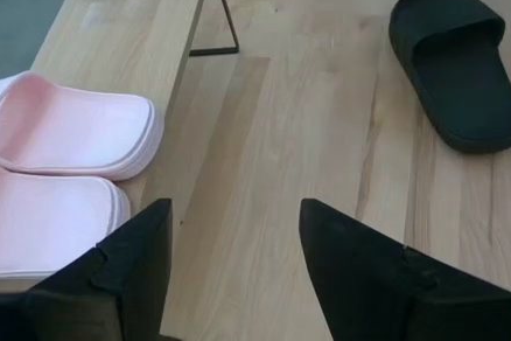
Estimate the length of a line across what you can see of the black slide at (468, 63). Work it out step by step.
True size ≈ 9.5 cm
Edge pixels: (415, 90), (497, 49)
Apparent size = √((497 - 415)² + (90 - 49)²) = 92 px
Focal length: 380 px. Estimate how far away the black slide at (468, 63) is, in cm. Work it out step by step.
Distance = focal length · true size / apparent size = 380 · 9.5 / 92 = 39.2 cm
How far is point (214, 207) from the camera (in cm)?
45.1
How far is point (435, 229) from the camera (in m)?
0.367
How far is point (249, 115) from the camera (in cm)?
50.0
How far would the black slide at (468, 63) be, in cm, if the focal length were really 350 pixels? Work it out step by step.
Distance = focal length · true size / apparent size = 350 · 9.5 / 92 = 36.1 cm
